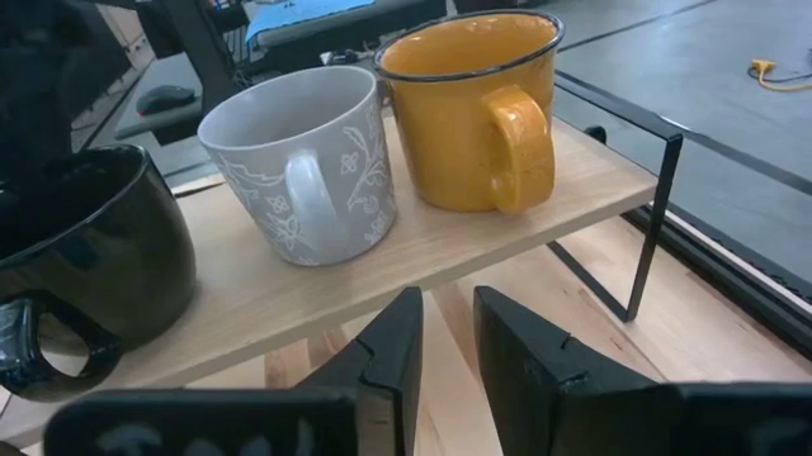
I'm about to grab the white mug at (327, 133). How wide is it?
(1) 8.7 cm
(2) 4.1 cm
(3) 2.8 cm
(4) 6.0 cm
(1) 8.7 cm
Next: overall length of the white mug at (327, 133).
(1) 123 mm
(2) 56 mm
(1) 123 mm
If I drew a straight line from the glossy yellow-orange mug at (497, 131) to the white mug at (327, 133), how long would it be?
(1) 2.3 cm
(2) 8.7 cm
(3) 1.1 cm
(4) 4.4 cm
(2) 8.7 cm
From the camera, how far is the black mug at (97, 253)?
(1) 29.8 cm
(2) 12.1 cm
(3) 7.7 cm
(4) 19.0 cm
(4) 19.0 cm
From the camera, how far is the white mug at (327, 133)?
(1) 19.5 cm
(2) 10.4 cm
(1) 19.5 cm
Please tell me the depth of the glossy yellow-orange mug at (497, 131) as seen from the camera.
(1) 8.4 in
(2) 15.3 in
(1) 8.4 in
